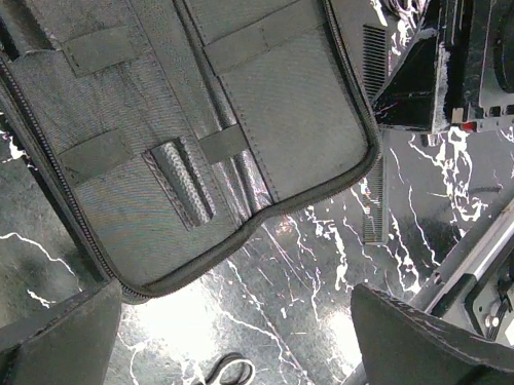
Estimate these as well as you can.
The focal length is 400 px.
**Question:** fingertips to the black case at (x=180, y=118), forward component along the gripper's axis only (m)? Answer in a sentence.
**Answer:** The forward offset of the black case from the gripper's fingertips along the gripper's axis is 0.134 metres.

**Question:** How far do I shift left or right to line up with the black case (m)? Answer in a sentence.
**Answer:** The side offset from the fingertips to the black case works out to 0.035 metres left.

